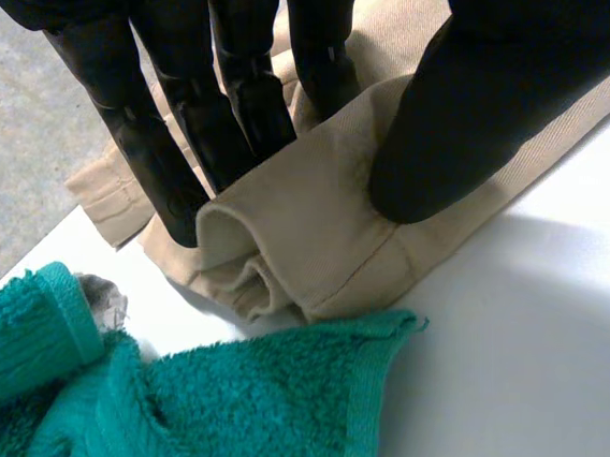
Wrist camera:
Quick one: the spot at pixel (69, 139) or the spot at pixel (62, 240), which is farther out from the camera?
the spot at pixel (69, 139)
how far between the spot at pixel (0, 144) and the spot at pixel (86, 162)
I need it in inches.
3.7 inches
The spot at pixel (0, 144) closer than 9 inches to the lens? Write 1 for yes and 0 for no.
0
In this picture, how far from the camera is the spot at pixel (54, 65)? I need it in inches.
20.6 inches
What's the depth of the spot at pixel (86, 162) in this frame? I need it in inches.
22.1 inches
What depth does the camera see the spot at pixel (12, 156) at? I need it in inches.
20.3 inches
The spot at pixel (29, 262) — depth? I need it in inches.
19.9 inches
